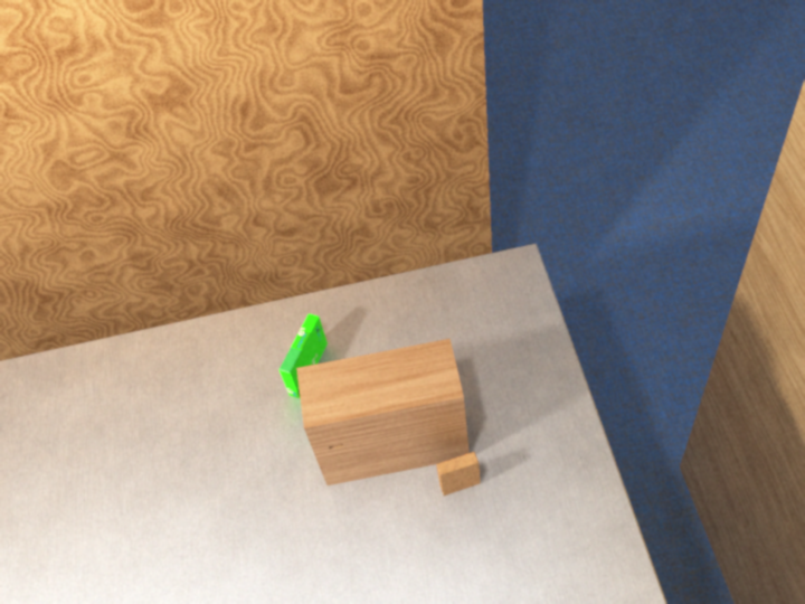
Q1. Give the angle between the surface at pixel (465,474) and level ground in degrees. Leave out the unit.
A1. 90

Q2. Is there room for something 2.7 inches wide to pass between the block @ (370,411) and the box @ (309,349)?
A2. no

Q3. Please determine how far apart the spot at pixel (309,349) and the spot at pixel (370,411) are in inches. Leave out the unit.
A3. 6.9

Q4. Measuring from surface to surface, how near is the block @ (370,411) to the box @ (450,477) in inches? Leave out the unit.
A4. 0.7

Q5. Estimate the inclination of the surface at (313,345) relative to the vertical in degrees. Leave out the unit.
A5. 0

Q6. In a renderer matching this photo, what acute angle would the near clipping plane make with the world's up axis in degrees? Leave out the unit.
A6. 55

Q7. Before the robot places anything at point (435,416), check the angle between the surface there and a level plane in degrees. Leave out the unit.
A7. 90

